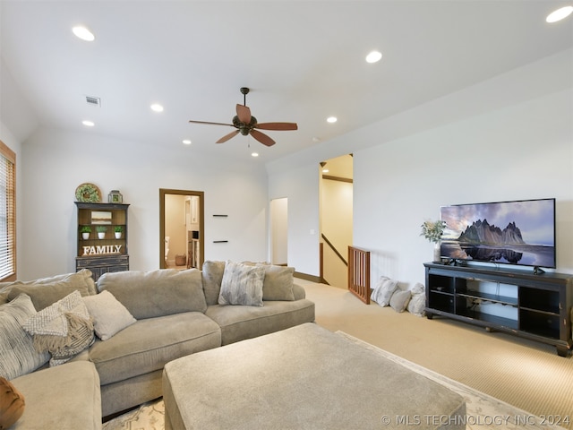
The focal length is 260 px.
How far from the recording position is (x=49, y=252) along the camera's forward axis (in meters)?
4.86

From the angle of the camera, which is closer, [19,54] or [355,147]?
[19,54]

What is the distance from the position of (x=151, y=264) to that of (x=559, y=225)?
6905 mm

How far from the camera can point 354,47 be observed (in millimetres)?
2541

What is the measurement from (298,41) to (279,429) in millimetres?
2928

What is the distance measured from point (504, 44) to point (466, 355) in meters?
3.12

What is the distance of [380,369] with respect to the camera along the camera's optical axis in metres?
1.56

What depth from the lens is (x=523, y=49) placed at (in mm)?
2568

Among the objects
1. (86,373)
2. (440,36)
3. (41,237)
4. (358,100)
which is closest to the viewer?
(86,373)

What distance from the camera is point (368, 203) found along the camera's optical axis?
518 centimetres

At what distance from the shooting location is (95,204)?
5012 millimetres

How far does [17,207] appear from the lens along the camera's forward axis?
439cm

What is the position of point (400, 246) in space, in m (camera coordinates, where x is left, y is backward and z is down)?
(-2.02, -4.59, 0.56)

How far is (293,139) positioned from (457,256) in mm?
3576

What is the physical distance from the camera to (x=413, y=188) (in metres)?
4.43

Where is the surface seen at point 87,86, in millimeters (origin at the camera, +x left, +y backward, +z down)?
(2551, -3320, -1645)

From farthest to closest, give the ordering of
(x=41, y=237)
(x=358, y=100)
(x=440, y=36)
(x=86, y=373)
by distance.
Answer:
1. (x=41, y=237)
2. (x=358, y=100)
3. (x=440, y=36)
4. (x=86, y=373)

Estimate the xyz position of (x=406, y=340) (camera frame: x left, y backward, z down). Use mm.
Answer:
(-1419, -3055, 1482)

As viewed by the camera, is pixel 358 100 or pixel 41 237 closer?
pixel 358 100

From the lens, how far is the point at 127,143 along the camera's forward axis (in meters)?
5.64

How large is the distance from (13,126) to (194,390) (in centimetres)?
505

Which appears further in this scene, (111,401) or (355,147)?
(355,147)

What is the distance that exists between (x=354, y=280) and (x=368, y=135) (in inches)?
112
